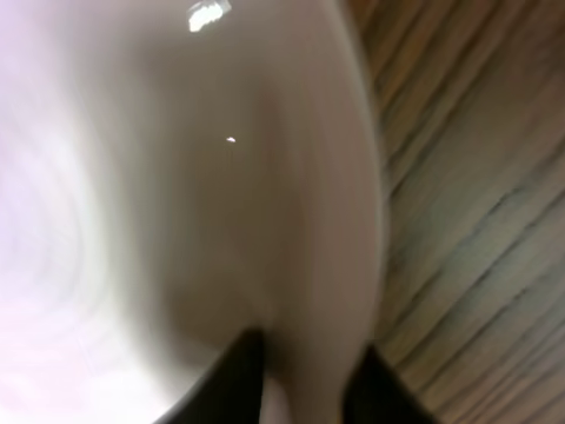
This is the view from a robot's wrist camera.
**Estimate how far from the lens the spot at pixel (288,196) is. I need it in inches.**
3.3

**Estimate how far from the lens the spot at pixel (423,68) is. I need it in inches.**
2.9

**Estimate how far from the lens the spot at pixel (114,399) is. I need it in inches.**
4.4

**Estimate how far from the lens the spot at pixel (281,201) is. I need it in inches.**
3.3

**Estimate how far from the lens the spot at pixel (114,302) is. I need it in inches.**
3.8

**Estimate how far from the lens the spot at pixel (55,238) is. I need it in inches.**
3.6

